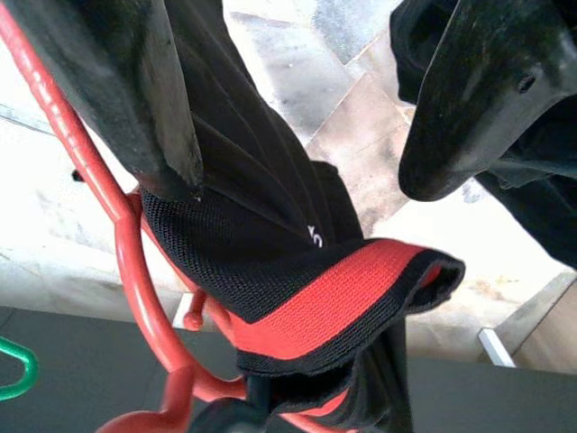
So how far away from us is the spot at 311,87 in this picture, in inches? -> around 30.4 in
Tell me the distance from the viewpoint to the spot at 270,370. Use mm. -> around 105 mm
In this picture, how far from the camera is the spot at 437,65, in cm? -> around 7.5 cm
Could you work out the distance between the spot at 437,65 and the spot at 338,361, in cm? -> around 7.5 cm
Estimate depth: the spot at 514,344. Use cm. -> around 121.8 cm
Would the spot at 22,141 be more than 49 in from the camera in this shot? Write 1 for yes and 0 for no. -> 0
